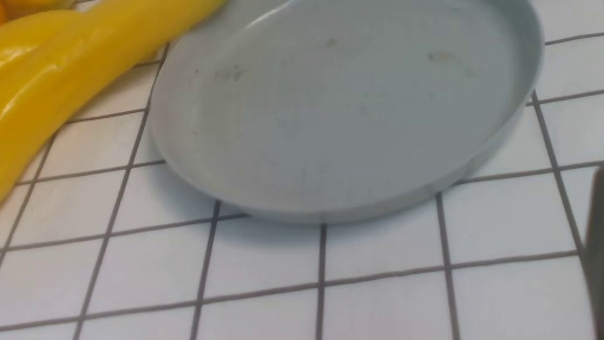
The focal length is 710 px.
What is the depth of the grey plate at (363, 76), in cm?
31.6
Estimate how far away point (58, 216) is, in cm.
31.5
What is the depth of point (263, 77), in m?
0.357
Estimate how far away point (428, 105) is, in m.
0.318
